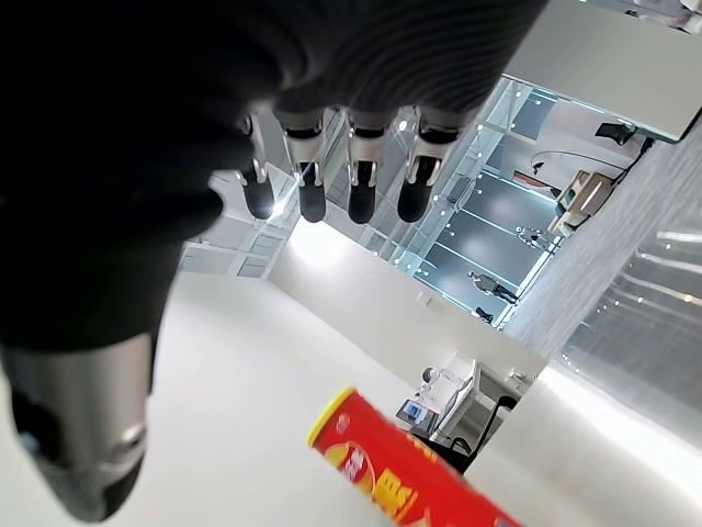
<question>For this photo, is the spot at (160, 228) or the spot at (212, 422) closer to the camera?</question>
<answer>the spot at (160, 228)</answer>
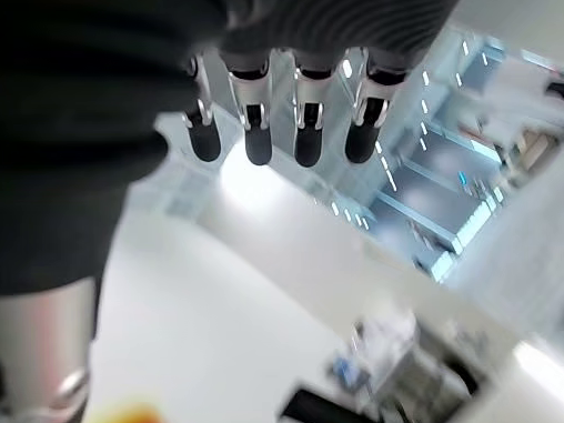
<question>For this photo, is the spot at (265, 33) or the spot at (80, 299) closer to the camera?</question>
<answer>the spot at (80, 299)</answer>
